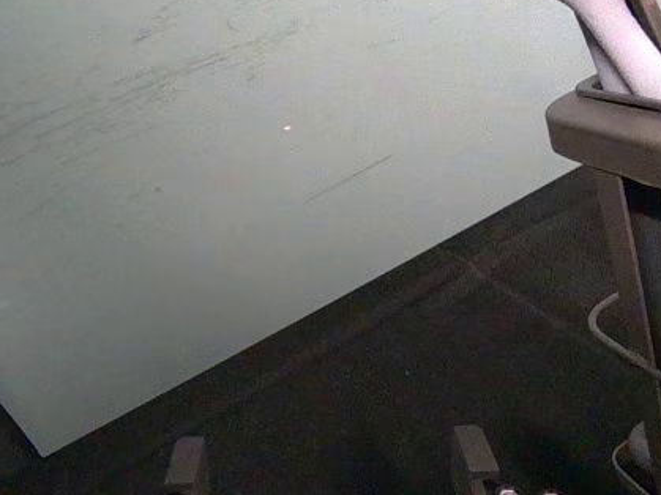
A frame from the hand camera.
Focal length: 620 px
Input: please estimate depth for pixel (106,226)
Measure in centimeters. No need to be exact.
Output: 65
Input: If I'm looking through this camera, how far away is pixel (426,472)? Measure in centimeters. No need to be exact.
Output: 37
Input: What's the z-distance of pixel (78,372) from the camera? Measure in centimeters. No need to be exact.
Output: 69
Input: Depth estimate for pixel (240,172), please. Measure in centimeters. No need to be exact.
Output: 68
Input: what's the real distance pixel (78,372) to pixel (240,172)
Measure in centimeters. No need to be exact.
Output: 29
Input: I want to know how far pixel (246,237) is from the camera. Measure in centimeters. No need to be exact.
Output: 71
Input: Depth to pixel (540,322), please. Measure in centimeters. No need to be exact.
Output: 44
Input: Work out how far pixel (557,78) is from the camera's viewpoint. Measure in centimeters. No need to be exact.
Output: 79
